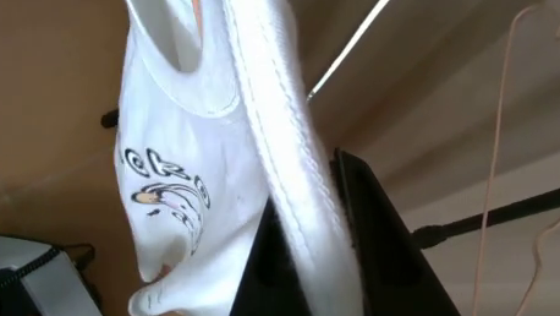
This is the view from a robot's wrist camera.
**what depth is the spot at pixel (86,298) at
I need it in cm. Tell me briefly.**
Somewhere near 94.2 cm.

**How far off is the spot at pixel (499,43) from whoever took this picture in cm? Answer in a sentence.**
I'd estimate 63.5 cm.

**Depth to the spot at pixel (490,98), please. I need it in cm. Answer in a sentence.**
Its depth is about 71.9 cm.

**How far is the spot at pixel (494,285) from where the picture was taken in cm? Tell me briefly.**
Somewhere near 90.2 cm.

**Say the depth of the spot at pixel (497,309). I need it in cm. Tell me briefly.**
94.8 cm from the camera.

**Find the distance between the spot at pixel (32,67) and the camera. I need it in cm. Answer in a sentence.**
It's about 134.5 cm away.

**dist the spot at pixel (86,298) to the spot at pixel (497,309) in cm? Tell me briefly.**
Around 101.0 cm.

